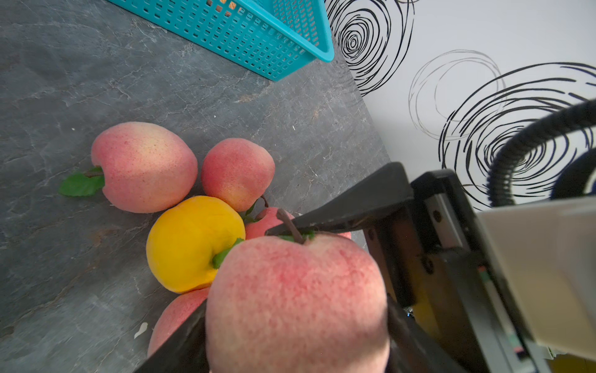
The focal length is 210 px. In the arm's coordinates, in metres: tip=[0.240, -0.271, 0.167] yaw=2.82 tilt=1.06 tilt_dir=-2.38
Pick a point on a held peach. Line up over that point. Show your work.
Held peach: at (296, 303)
Where the gripper would land: (296, 306)
Offset right in the picture ≈ -0.020 m
Offset up in the picture ≈ 0.003 m
Picture right, in the arm's axes = (cos(yaw), sin(yaw)) = (cos(2.82), sin(2.82)) = (-0.949, 0.316)
Picture up, in the arm's axes = (-sin(yaw), cos(yaw)) = (-0.316, -0.949)
Move = offset right · picture right + offset up · picture up = -0.020 · (-0.949, 0.316) + 0.003 · (-0.316, -0.949) = (0.018, -0.009) m
Target = tip + move = (0.240, -0.271) + (0.018, -0.009) = (0.258, -0.280) m
Length of the move = √(0.018² + (-0.009)²) = 0.02012 m
Lined up already (within 0.02 m)? 0.02012 ≥ 0.02, so no
